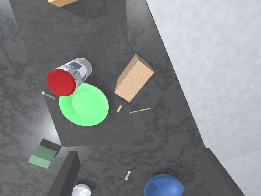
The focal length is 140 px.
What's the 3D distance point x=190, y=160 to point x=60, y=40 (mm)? 597 mm
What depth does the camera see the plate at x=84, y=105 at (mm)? 416 mm
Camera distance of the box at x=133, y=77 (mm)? 282 mm
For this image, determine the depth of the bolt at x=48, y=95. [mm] 396 mm
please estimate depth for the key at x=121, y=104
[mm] 416 mm
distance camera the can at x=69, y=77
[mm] 243 mm
